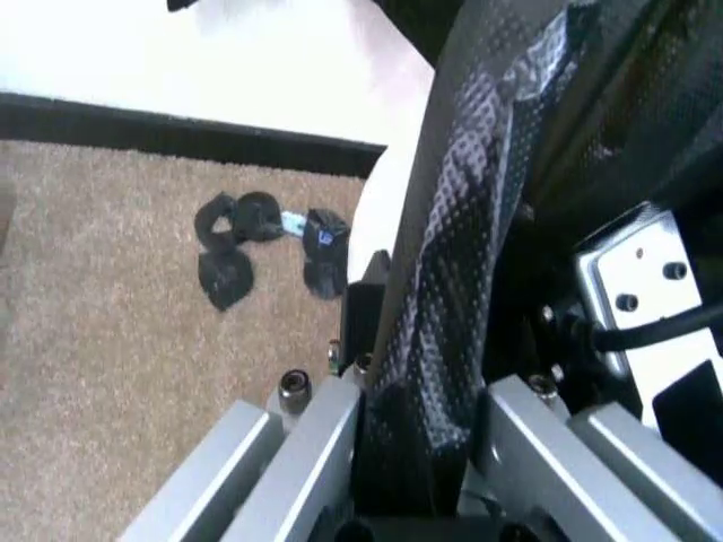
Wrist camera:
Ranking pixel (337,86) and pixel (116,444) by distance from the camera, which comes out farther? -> That's pixel (337,86).
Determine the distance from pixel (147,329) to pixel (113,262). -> approx 7.5 cm
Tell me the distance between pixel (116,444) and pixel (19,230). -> I get 21.8 cm.
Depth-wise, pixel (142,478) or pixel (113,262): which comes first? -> Pixel (142,478), I think.
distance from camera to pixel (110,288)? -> It's roughly 41.4 cm from the lens.
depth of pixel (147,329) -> I'd say 41.1 cm.
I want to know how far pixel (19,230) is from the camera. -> Roughly 40.5 cm from the viewpoint.
